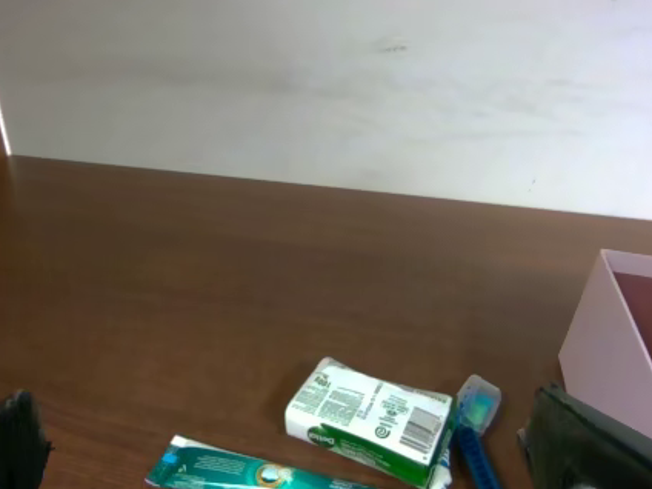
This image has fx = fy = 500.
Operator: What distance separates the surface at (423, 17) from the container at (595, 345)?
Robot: About 14.7 inches.
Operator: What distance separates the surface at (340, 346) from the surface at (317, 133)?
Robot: About 12.4 inches.
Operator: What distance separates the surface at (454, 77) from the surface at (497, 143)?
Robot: About 3.6 inches.
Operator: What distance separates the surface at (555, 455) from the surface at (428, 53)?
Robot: About 20.6 inches.
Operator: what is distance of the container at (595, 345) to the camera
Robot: About 12.3 inches.
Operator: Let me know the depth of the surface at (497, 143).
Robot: About 23.0 inches.
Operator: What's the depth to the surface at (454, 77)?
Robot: About 21.8 inches.
